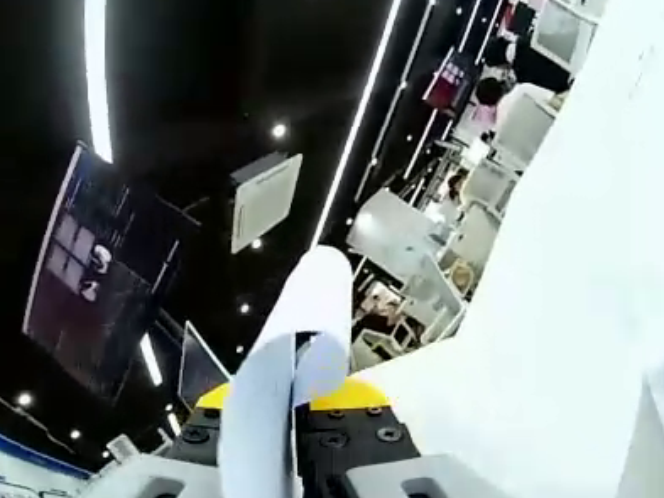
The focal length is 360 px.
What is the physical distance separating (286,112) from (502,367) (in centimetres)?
349.1

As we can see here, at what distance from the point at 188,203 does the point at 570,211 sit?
315.2 centimetres

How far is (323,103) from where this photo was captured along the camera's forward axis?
383.3cm

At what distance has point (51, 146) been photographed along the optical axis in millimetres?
1693

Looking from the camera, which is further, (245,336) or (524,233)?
(245,336)

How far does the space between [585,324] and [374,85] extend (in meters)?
4.635

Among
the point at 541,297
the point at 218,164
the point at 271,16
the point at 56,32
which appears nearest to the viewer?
the point at 541,297

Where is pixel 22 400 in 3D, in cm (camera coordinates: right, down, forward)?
(-314.4, 175.5, 243.1)

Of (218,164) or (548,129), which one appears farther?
(218,164)

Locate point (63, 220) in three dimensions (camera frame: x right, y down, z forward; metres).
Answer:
(-0.616, -0.052, 0.651)

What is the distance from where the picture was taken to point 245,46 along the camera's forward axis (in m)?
2.449

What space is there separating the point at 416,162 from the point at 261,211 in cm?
284.7

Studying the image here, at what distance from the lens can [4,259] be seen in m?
1.742

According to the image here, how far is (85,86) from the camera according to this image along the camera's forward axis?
1.327m

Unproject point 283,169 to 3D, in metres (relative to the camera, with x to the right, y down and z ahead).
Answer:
(-0.484, -0.791, 3.469)

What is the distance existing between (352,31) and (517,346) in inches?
155.24

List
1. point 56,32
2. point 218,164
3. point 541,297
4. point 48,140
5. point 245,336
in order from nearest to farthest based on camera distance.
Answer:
point 541,297
point 56,32
point 48,140
point 218,164
point 245,336

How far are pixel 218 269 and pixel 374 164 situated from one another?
3.031 metres

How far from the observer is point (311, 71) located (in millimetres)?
3307

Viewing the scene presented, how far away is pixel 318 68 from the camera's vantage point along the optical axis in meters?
3.368

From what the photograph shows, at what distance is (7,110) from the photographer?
4.234ft

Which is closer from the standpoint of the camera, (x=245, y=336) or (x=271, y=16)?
(x=271, y=16)

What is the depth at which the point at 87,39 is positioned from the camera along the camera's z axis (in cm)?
115.4
